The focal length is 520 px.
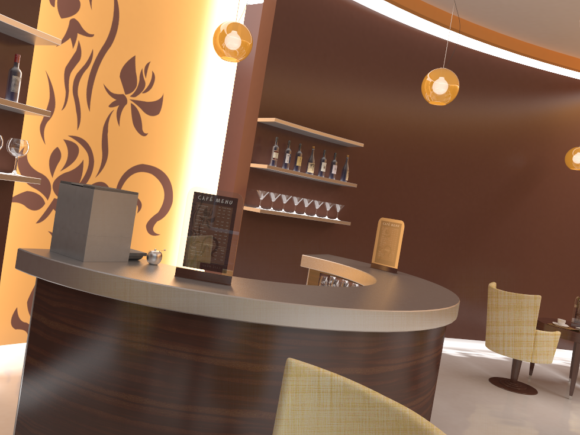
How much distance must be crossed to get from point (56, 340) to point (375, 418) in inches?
59.5

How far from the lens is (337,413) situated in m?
1.61

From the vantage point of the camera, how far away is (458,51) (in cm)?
656

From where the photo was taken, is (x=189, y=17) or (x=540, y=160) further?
(x=540, y=160)

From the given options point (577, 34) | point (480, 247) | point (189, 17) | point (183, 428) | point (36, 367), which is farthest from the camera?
point (480, 247)

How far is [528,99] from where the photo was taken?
6959mm

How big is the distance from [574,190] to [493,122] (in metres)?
1.59

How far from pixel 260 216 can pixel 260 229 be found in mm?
128

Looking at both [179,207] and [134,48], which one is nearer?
[134,48]

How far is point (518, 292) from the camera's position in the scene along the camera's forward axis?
280 inches

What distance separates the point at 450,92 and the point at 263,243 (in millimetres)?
2327

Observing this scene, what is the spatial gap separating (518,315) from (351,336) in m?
3.44

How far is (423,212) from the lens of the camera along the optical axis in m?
6.56

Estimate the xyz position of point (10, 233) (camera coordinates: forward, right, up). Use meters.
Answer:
(4.17, -2.22, -0.13)

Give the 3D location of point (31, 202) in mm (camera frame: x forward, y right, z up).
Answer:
(4266, -2103, 125)

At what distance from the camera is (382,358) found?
2.45 metres

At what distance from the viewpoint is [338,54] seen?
18.7ft

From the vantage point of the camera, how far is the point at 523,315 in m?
5.10

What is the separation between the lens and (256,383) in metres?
2.20

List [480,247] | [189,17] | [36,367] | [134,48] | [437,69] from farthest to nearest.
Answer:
[480,247] > [189,17] > [134,48] > [437,69] > [36,367]

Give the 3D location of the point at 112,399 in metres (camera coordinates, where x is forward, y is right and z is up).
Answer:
(2.22, -0.75, -0.77)

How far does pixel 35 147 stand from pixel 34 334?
2298 millimetres

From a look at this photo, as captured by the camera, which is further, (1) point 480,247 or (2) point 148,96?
(1) point 480,247
